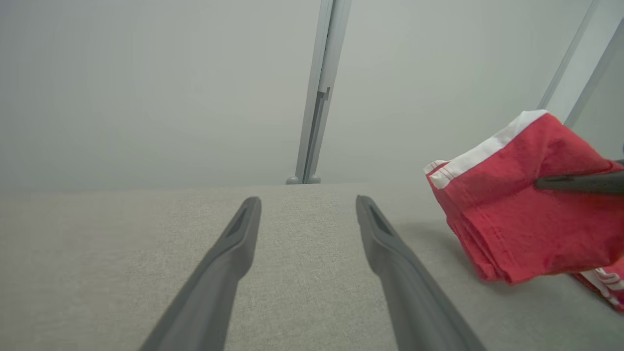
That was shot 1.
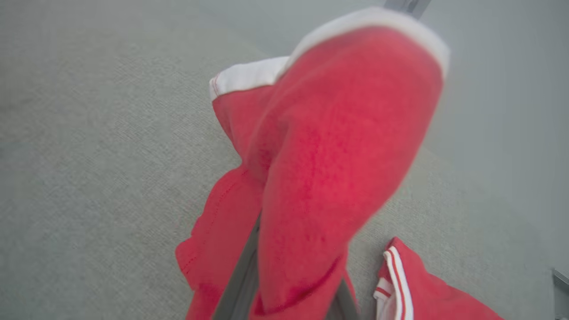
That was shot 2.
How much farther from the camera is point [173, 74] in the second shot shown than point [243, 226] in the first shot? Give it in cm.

23

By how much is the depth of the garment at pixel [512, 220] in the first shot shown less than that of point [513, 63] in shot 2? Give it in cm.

12

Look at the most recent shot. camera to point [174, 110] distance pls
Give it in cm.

28

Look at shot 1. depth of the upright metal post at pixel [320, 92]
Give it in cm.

65

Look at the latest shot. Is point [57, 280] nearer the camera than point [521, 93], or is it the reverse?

point [57, 280]

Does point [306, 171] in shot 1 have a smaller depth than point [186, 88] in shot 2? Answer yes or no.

No

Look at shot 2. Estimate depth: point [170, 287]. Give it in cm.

18

